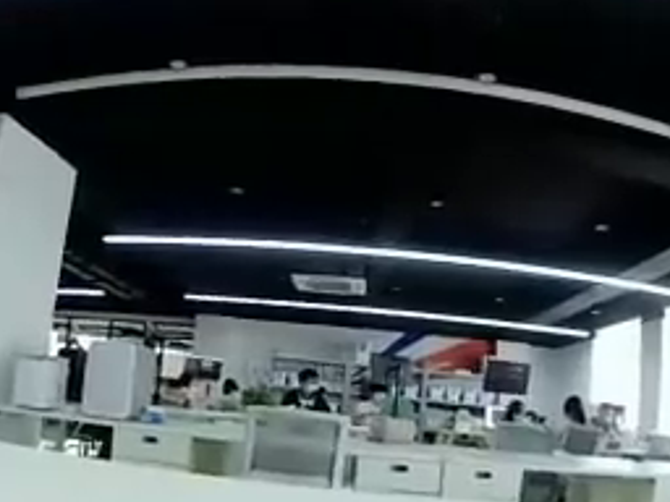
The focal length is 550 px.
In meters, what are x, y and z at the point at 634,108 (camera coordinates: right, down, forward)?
(1.862, -0.956, 2.978)

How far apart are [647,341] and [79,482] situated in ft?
22.593

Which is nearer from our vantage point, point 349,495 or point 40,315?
point 349,495

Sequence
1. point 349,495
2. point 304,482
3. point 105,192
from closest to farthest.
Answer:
point 349,495, point 304,482, point 105,192

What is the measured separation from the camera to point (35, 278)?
10.873 feet

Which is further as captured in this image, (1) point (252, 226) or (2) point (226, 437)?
(1) point (252, 226)

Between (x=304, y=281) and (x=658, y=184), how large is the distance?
3.413 meters

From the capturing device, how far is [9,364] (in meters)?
2.958

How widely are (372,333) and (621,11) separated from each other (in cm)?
415.5

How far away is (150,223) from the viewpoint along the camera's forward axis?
5.234m

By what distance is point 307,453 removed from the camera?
2.286 metres

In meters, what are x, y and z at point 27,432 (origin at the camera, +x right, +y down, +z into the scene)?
(-1.925, 1.105, 2.952)

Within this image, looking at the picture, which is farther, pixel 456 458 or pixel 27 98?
pixel 27 98

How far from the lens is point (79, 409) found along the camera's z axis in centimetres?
249.6

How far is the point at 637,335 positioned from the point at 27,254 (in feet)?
21.566

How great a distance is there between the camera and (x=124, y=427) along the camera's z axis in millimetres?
2368

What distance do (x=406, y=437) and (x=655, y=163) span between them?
8.826ft

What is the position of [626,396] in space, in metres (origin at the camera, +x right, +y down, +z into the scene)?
(3.642, 1.510, 5.933)

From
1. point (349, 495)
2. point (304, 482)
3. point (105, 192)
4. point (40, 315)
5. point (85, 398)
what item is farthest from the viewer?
point (105, 192)

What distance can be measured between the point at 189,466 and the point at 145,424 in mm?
299

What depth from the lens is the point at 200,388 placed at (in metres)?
5.180

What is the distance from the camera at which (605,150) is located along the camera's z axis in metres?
3.519

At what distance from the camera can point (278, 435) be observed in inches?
91.29
